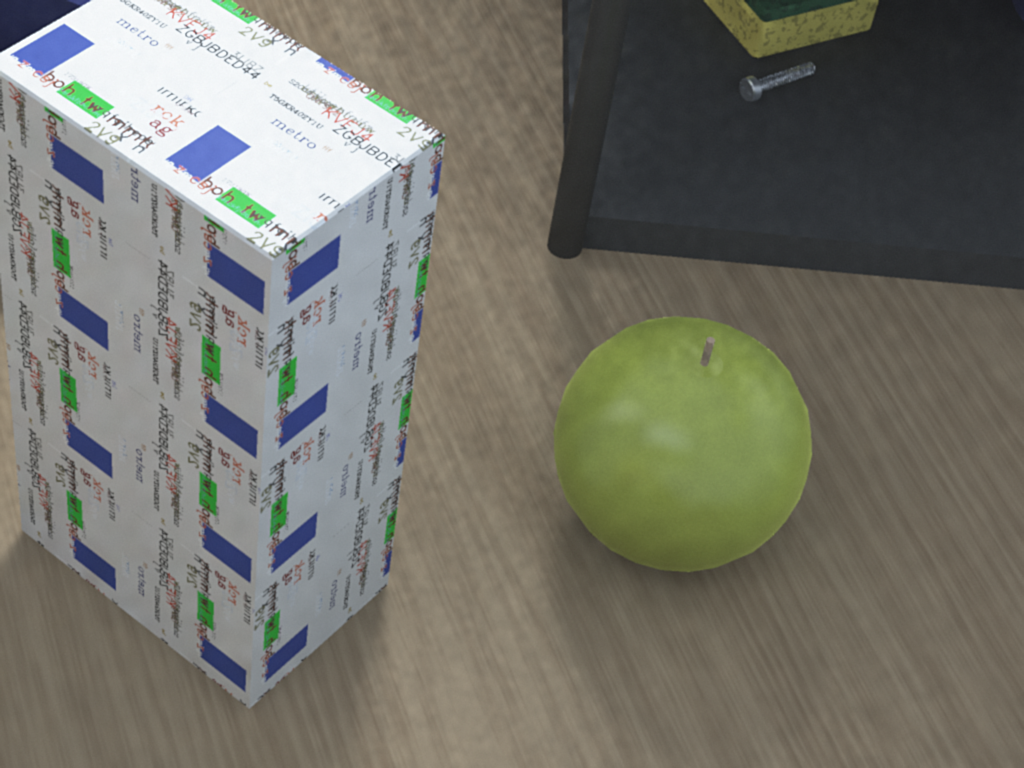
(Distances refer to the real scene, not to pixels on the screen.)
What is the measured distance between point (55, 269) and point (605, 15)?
21.9 cm

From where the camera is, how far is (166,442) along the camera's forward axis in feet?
1.821

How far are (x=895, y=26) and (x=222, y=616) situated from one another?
408mm

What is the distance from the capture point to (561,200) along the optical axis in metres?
0.738

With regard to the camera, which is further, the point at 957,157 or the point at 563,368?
the point at 957,157

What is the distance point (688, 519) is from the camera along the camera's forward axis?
24.40 inches

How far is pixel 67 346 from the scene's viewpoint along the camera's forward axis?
1.840 feet

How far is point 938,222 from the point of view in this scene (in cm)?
77.0

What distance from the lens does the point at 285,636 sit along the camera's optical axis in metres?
0.604

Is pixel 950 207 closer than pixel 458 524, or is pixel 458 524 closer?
pixel 458 524

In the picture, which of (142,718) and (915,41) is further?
(915,41)

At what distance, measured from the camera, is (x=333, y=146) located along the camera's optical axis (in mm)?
503

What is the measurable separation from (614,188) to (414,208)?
9.82 inches

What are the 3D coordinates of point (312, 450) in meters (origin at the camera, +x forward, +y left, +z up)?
(0.549, 0.052, -0.017)

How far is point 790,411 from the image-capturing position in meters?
0.631

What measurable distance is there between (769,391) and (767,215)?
148mm

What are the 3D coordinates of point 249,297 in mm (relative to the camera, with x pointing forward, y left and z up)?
(491, 62, 20)
